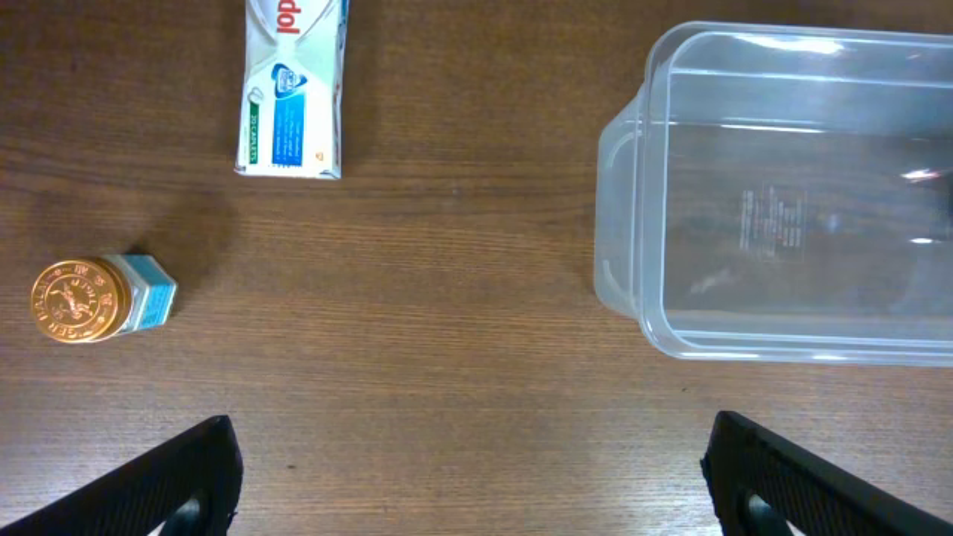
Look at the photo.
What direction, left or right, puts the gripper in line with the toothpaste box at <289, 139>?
left

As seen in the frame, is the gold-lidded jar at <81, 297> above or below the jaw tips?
above

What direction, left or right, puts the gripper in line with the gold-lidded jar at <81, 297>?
left

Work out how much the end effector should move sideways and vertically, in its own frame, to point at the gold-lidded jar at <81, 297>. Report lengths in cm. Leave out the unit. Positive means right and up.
[-17.7, -3.3]

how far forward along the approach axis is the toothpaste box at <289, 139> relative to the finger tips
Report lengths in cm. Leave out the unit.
17.4

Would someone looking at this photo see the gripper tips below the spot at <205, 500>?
no

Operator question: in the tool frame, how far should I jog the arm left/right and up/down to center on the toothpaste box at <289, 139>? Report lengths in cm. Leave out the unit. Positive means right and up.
[-9.4, 2.5]

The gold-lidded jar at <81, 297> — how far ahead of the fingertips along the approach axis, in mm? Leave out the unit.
115

